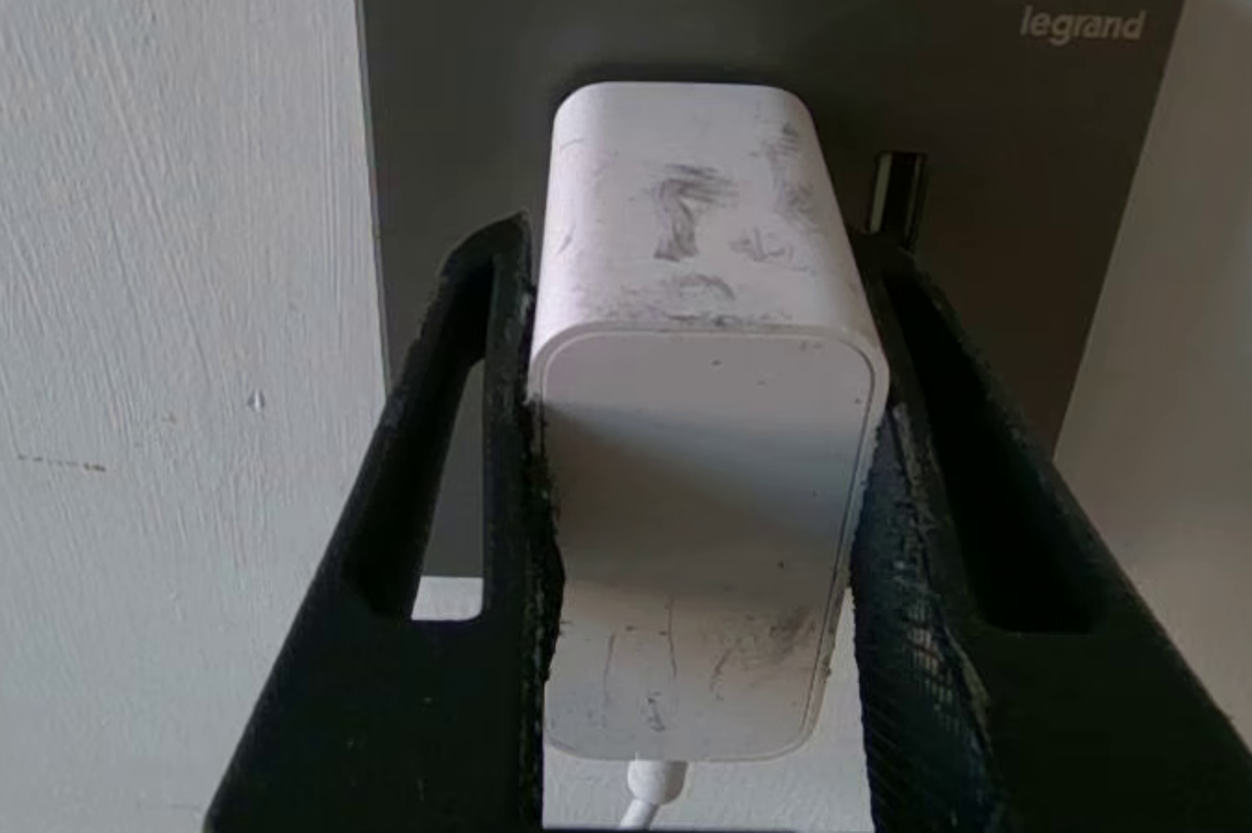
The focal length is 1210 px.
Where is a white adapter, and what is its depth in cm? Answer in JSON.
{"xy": [708, 372], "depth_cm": 10.0}
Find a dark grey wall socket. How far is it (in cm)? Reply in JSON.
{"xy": [1019, 111], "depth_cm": 13.4}
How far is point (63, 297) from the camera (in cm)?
16.2
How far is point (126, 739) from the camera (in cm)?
20.6
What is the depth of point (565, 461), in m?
0.10
